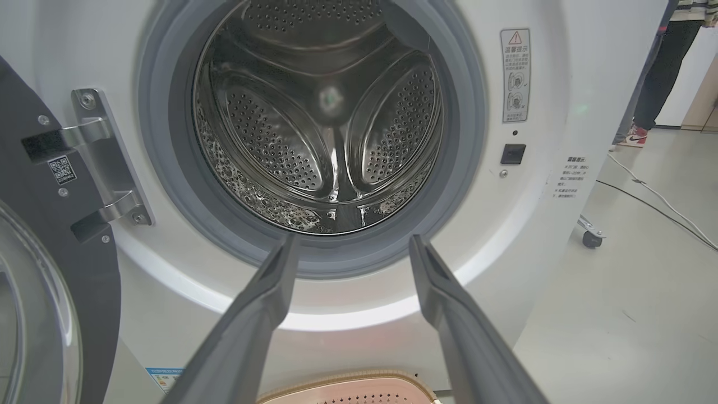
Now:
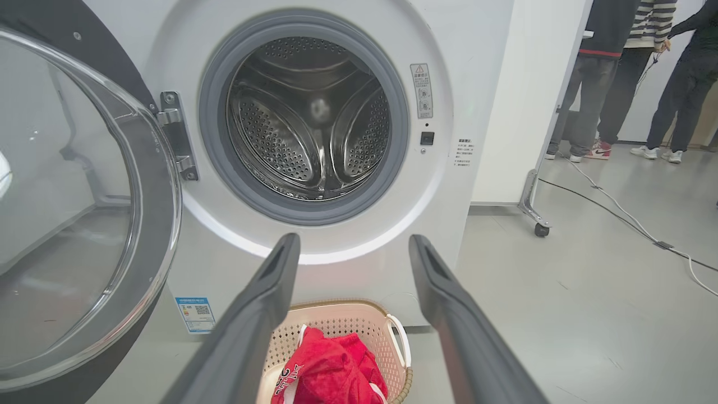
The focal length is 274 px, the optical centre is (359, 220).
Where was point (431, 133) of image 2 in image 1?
[520, 147]
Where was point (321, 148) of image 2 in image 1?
[332, 150]
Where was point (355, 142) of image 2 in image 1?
[376, 141]
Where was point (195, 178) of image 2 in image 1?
[147, 222]
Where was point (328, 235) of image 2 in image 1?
[350, 290]
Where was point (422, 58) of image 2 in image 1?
[523, 19]
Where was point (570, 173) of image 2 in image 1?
[609, 166]
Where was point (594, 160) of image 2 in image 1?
[628, 147]
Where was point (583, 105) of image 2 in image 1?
hidden
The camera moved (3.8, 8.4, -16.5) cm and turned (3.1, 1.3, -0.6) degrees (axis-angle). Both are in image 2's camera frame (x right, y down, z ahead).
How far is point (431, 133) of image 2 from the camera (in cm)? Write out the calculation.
In image 1: (520, 147)
Lens distortion: small
Corrected for the turn = (520, 147) rotated by (-3.1, -1.3, 0.6) degrees = (510, 165)
Disparity in x = 510 - 431 = 79 px
Pixels from centre = 510 - 359 = 151 px
Depth = (focal length * move right - pixels from centre * move ahead) / disparity = (274 * 3.8 - 151 * (-16.5)) / 79 = (1041.2 - (-2491.5)) / 79 = 3532.7 / 79 = 44.7 cm
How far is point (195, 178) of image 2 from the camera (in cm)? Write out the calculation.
In image 1: (147, 222)
Lens distortion: small
Corrected for the turn = (147, 222) rotated by (-3.1, -1.3, 0.6) degrees = (136, 235)
Disparity in x = 136 - 195 = -59 px
Pixels from centre = 136 - 359 = -223 px
Depth = (focal length * move right - pixels from centre * move ahead) / disparity = (274 * 3.8 - (-223) * (-16.5)) / (-59) = (1041.2 - 3679.5) / (-59) = -2638.3 / (-59) = 44.7 cm
